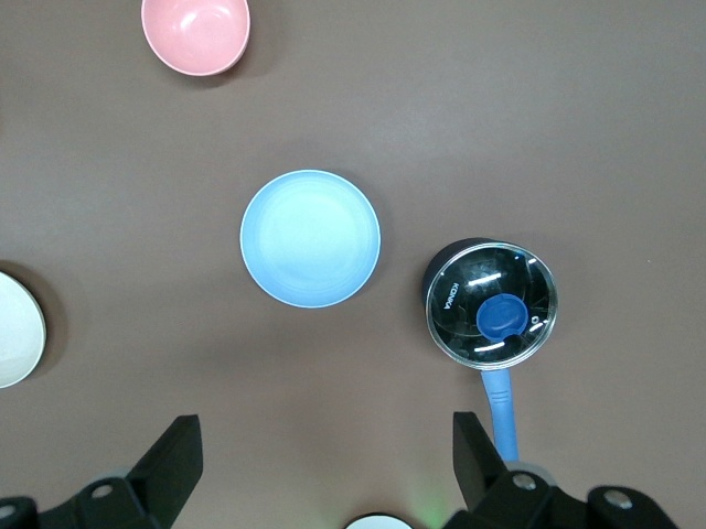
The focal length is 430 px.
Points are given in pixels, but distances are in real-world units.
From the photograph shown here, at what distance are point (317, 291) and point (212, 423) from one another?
28.2cm

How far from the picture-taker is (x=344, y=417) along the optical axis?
2.216ft

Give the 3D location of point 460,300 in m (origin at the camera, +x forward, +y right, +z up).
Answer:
(0.549, 0.135, -0.044)

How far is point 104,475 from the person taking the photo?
2.319 feet

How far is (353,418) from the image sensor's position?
675 millimetres

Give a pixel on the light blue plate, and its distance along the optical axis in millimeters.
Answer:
[310,238], 625 millimeters

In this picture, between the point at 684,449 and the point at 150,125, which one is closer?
the point at 150,125

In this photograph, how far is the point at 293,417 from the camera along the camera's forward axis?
0.677 meters

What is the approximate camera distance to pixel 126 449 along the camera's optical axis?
0.699 metres

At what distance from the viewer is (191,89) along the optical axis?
0.594 metres

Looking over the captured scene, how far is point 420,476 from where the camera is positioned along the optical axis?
0.690 meters

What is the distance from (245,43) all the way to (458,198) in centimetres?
35.3

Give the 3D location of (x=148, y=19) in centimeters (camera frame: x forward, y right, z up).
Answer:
(53.9, -26.4, 31.5)

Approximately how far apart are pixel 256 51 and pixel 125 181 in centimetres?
26.7

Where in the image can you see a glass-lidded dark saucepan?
[493,303]

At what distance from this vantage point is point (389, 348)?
655mm

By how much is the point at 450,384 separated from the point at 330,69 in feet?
1.622

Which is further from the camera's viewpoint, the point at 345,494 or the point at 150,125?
the point at 345,494
